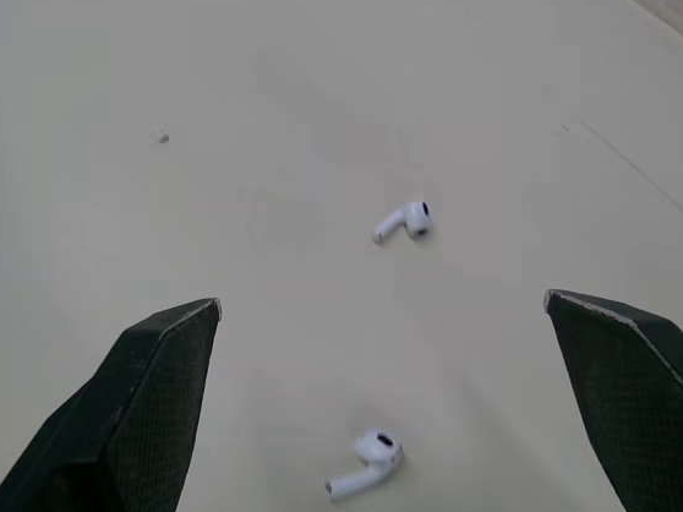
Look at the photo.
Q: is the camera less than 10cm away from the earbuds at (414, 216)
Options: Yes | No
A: No
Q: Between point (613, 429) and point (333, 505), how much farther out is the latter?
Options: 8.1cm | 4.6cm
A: 8.1cm
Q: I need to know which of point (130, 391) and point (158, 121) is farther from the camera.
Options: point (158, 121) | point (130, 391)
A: point (158, 121)
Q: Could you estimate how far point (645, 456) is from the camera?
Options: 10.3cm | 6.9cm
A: 6.9cm
